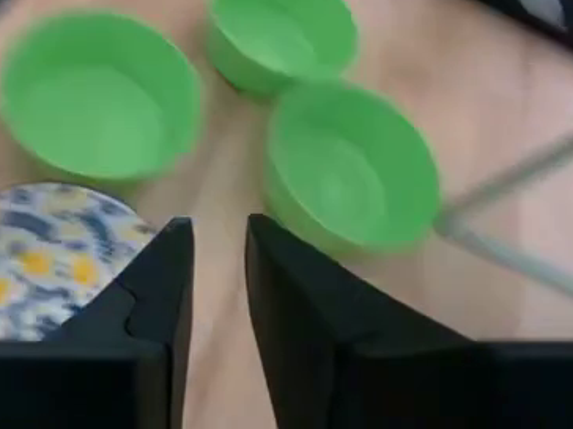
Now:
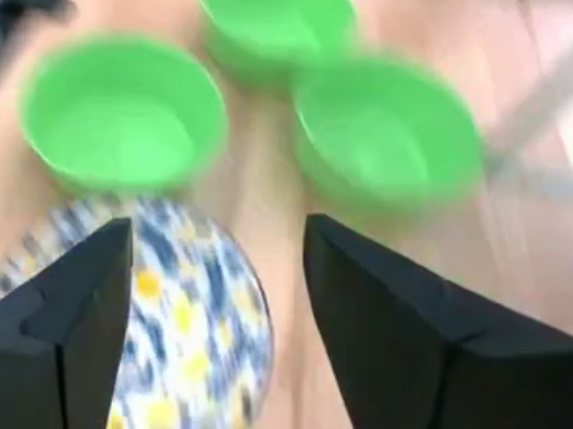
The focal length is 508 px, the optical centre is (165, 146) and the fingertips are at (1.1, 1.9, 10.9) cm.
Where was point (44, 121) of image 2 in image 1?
[21, 83]
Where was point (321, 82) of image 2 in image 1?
[304, 102]
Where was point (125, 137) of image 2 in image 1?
[96, 119]
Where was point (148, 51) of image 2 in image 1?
[143, 30]
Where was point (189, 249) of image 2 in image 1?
[129, 248]
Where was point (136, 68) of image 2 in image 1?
[126, 45]
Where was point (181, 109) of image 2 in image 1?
[159, 100]
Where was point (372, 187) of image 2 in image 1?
[324, 218]
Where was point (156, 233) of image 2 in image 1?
[104, 226]
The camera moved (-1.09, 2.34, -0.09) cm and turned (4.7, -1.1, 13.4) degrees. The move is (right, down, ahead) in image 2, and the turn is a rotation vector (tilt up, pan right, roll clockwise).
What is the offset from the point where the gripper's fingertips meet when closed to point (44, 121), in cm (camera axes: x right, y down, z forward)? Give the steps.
Match in image 1: (21, 83)
Lens distortion: small
With the camera's turn undone = (21, 83) rotated by (-4.7, 1.1, -13.4) degrees = (26, 158)
Disparity in y = 158 − 121 = 37 px
Pixels from centre = 158 − 146 = 12 px
Depth = (focal length × move down − pixels from centre × move ahead) ÷ disparity = (508 × 2.34 − 12 × (-0.09)) ÷ 37 = (1188.72 − (-1.08)) ÷ 37 = 1189.8 ÷ 37 = 32.2 cm
Right of the camera = (x − centre x) × depth ÷ focal length = (44 − 165) × 32.2 ÷ 508 = -7.7 cm
Down from the camera = (y − centre y) × depth ÷ focal length = (121 − 146) × 32.2 ÷ 508 = -1.6 cm
From the fingertips = (right, down, depth) − fingertips = (-7.7, -1.6, 32.2) − (1.1, 1.9, 10.9) = (-8.8, -3.5, 21.3) cm
Between the fingers? no
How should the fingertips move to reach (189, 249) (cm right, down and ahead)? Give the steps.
Match in image 1: (129, 248)
Lens distortion: small
With the camera's turn undone = (129, 248) rotated by (-4.7, 1.1, -13.4) degrees = (168, 296)
Disparity in y = 296 − 249 = 47 px
Pixels from centre = 296 − 146 = 150 px
Depth = (focal length × move down − pixels from centre × move ahead) ÷ disparity = (508 × 2.34 − 150 × (-0.09)) ÷ 47 = (1188.72 − (-13.5)) ÷ 47 = 1202.22 ÷ 47 = 25.6 cm
Right of the camera = (x − centre x) × depth ÷ focal length = (189 − 165) × 25.6 ÷ 508 = 1.2 cm
Down from the camera = (y − centre y) × depth ÷ focal length = (249 − 146) × 25.6 ÷ 508 = 5.2 cm
From the fingertips = (right, down, depth) − fingertips = (1.2, 5.2, 25.6) − (1.1, 1.9, 10.9) = (0.1, 3.3, 14.7) cm
Between the fingers? no
